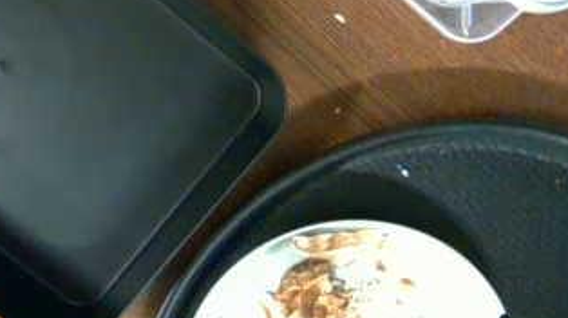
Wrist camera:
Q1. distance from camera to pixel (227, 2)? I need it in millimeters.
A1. 317 mm.

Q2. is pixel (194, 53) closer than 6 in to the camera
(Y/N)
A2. N.

